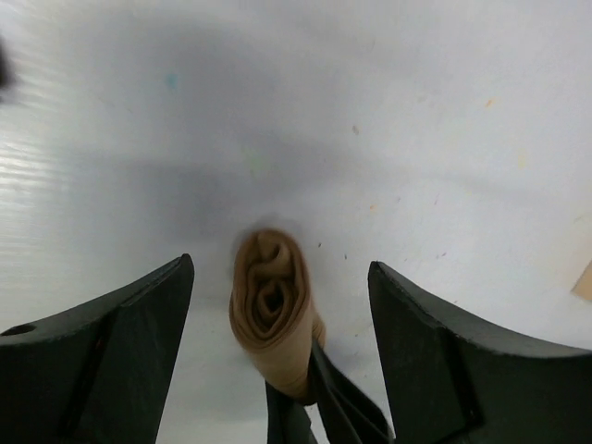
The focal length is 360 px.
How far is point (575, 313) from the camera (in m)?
0.47
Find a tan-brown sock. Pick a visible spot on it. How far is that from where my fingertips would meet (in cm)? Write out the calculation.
Where the fingertips would meet: pixel (280, 267), depth ≈ 14.9 cm
Tan-brown sock: pixel (276, 321), depth ≈ 19.0 cm
Ahead = object depth - fingertip depth = 19.0 - 14.9 = 4.1 cm
Right of the fingertips ≈ -0.4 cm
Down from the fingertips ≈ 3.3 cm
Total distance = √(ahead² + right² + down²) = √(4.1² + (-0.4)² + 3.3²) = 5.3 cm
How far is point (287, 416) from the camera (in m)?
0.21
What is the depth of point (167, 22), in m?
0.15
